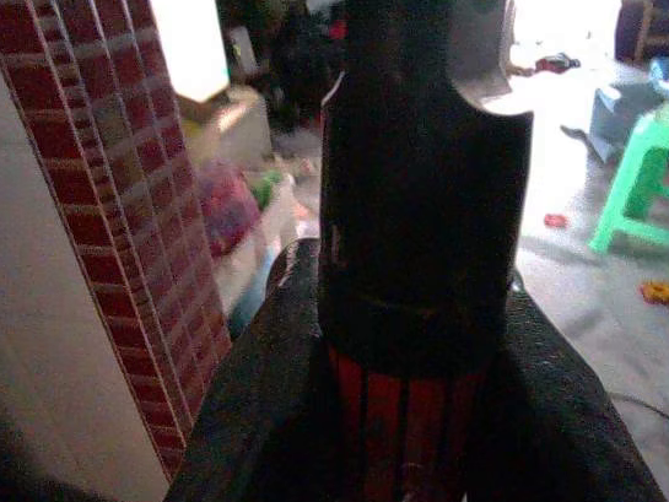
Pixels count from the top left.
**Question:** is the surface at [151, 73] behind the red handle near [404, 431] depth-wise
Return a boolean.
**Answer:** true

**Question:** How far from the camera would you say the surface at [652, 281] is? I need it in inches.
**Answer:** 49.5

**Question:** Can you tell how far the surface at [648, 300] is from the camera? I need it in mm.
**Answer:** 1210

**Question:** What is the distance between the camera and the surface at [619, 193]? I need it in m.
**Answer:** 1.310

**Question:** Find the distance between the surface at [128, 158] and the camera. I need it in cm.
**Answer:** 50.5

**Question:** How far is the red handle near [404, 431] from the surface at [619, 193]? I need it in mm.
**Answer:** 1471

